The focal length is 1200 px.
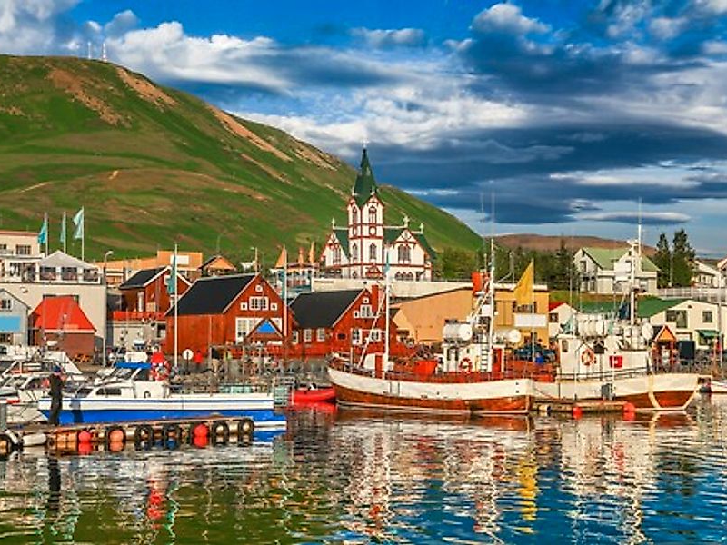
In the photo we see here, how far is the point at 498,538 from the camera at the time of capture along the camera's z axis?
3182 centimetres

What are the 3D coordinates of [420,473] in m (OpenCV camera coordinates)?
(2.09, 7.40, 44.17)

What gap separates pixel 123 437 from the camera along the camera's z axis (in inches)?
2040

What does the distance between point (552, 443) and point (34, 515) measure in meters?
27.4

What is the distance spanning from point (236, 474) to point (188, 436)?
10857mm

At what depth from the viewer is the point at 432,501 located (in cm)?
3751

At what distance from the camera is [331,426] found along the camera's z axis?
210 feet

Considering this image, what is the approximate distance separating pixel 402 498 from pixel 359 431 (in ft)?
74.9

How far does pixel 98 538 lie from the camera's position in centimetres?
3157

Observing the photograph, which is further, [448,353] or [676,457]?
[448,353]

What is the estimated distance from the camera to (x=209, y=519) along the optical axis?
34.5 m

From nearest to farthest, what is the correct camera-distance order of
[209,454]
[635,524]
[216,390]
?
[635,524] → [209,454] → [216,390]

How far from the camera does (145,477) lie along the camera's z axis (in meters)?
42.4

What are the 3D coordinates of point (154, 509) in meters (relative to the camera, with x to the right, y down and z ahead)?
(-6.25, 7.10, 35.96)

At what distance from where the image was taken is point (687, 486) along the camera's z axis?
41.3 meters

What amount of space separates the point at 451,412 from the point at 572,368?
9592 millimetres

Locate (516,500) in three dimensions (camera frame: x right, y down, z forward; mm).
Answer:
(4830, 7210, 37903)

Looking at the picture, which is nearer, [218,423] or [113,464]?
[113,464]

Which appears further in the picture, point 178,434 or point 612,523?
point 178,434

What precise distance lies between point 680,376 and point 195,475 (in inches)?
1554

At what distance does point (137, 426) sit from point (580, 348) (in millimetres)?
32725

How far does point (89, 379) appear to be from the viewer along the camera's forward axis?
65.9 m

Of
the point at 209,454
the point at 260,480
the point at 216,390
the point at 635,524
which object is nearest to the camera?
the point at 635,524
